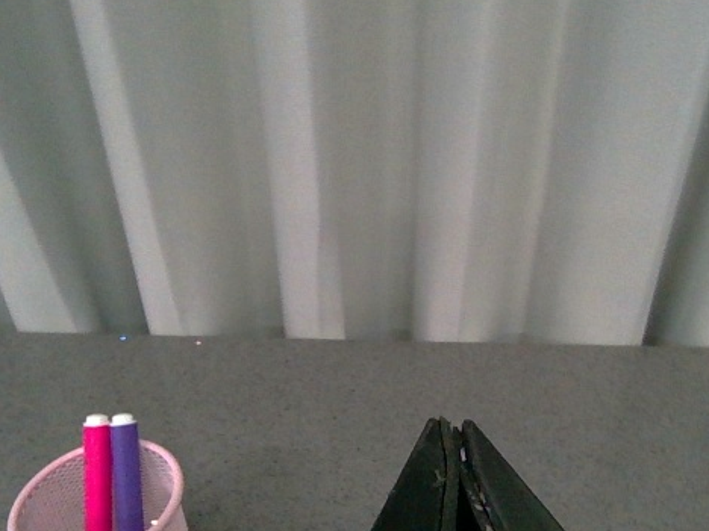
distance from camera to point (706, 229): 57.3 cm.
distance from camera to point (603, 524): 41.8 cm.
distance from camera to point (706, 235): 57.5 cm.
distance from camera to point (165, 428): 52.5 cm.
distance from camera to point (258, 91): 54.4 cm.
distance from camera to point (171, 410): 54.5 cm.
